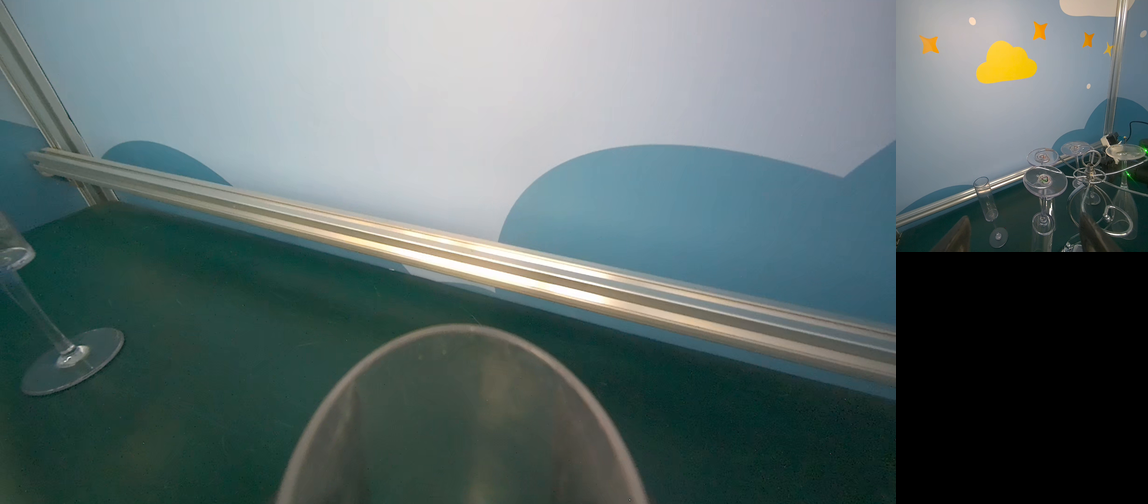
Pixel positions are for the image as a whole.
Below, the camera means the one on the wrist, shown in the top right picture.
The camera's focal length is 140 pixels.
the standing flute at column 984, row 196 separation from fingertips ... 35.8 centimetres.
